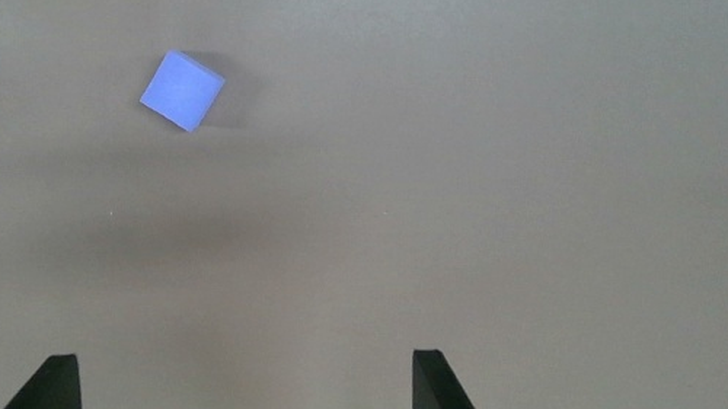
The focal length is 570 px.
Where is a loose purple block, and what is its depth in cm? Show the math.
Location: (181, 89)
Edges: (155, 74), (210, 107)
Size in the image = sqrt((210 - 155)^2 + (107 - 74)^2) = 64 px
Actual size ≈ 6.3 cm
Depth = focal length * actual size / size in the image = 570 * 6.3 / 64 = 56.1 cm
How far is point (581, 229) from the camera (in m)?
0.642
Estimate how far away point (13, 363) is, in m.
0.686
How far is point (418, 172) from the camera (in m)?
0.632
